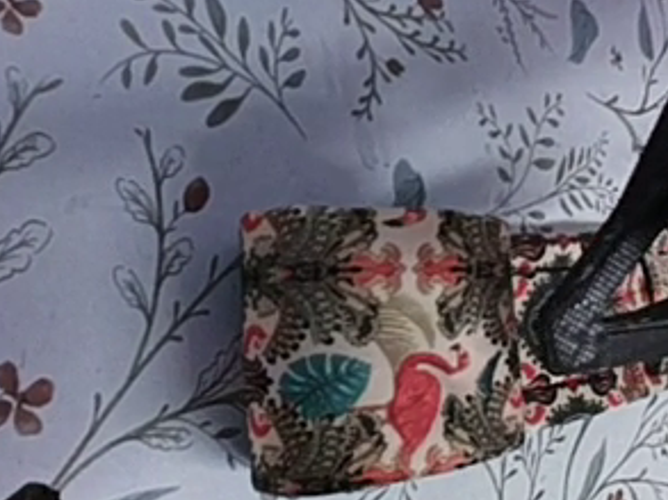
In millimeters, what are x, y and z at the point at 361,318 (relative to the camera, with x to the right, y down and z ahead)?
(5, 12, 141)

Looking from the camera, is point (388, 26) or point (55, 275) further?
point (388, 26)

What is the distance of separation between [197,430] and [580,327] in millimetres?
82

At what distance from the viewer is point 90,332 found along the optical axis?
14.6cm

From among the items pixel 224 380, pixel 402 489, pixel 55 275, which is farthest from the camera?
pixel 402 489

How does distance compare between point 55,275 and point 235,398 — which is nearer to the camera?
point 55,275

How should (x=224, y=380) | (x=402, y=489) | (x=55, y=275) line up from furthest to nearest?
(x=402, y=489)
(x=224, y=380)
(x=55, y=275)

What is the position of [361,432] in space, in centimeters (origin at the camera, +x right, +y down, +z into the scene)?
(0.5, 3.3, 13.9)

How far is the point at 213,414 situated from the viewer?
0.16 metres

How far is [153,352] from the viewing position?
0.15 m

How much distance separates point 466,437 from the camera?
14.8 centimetres

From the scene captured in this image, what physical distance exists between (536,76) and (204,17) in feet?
0.43

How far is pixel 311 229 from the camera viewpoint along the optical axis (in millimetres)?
144

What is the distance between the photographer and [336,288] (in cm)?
14.2

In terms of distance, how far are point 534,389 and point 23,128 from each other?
156 millimetres

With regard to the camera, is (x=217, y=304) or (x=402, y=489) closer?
(x=217, y=304)

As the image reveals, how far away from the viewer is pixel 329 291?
0.466ft

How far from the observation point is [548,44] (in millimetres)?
264

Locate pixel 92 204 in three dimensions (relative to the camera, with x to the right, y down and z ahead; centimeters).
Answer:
(-4.8, -0.8, 14.9)

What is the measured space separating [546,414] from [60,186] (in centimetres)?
15.2

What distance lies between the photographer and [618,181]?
285mm

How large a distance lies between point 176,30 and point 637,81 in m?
0.22
